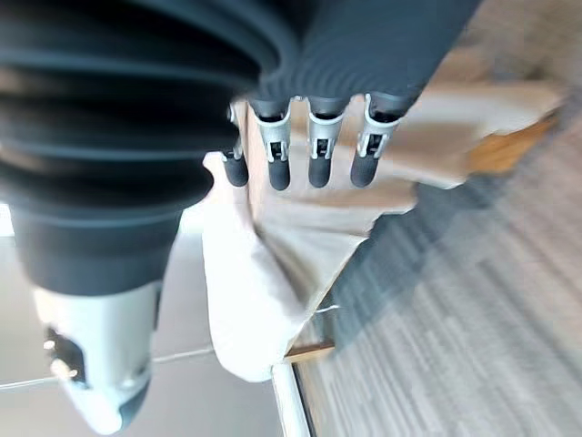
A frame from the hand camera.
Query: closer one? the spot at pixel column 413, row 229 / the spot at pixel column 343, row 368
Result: the spot at pixel column 413, row 229
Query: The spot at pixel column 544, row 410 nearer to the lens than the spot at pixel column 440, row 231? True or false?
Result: true
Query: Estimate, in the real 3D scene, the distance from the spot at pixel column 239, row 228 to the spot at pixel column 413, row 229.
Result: 59.5cm
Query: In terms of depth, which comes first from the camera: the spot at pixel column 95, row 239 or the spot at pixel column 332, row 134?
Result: the spot at pixel column 95, row 239
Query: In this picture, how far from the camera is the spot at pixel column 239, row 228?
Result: 61.4cm
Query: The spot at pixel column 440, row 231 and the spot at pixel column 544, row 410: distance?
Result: 45.3cm
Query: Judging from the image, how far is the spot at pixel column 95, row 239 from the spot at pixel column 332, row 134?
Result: 11.9cm
